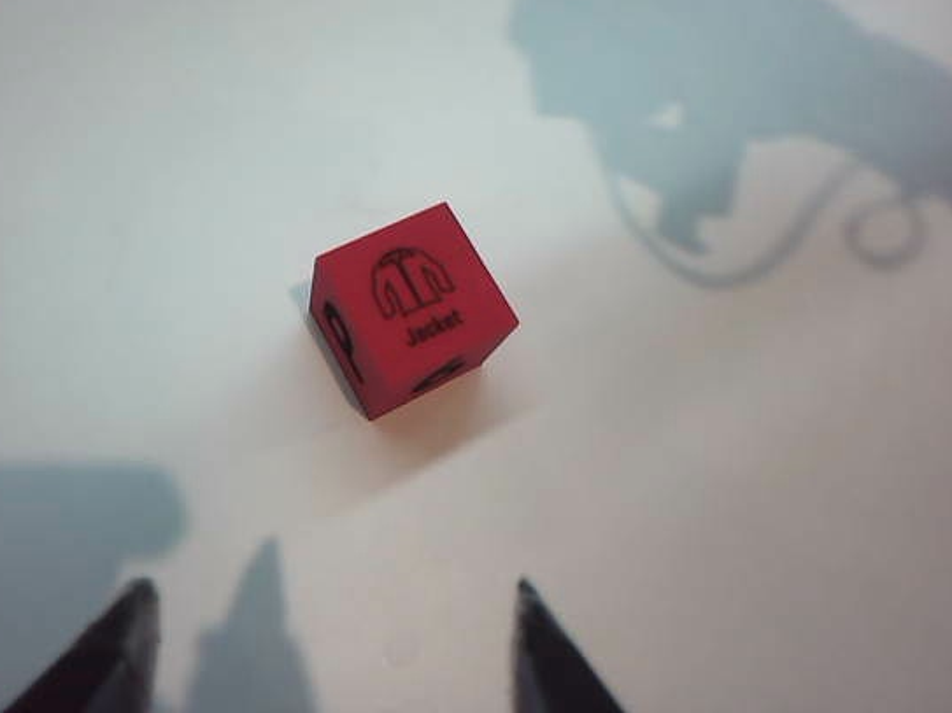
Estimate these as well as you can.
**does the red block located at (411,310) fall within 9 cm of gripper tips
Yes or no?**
No.

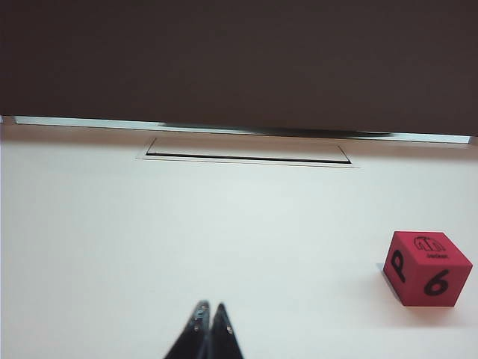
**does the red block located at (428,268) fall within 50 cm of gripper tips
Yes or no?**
Yes.

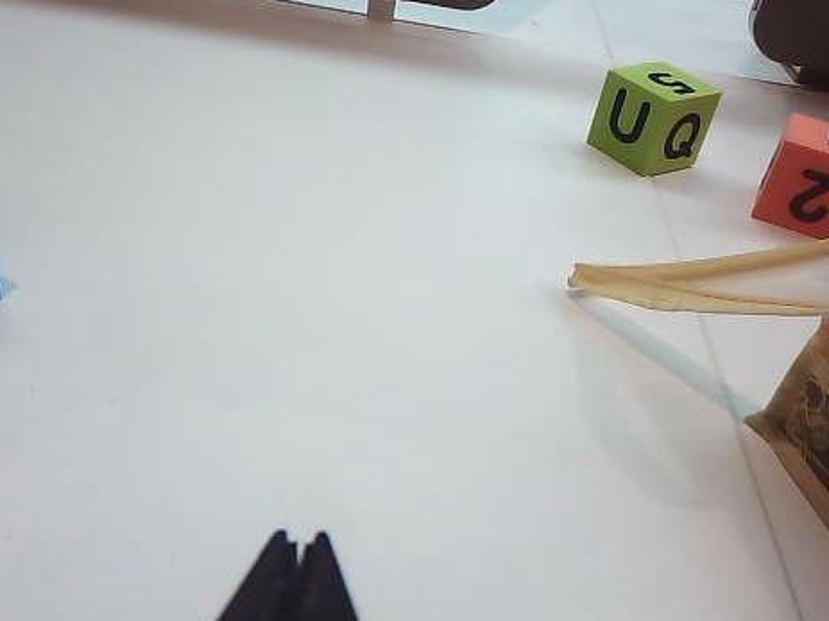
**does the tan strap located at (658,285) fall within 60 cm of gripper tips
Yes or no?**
Yes.

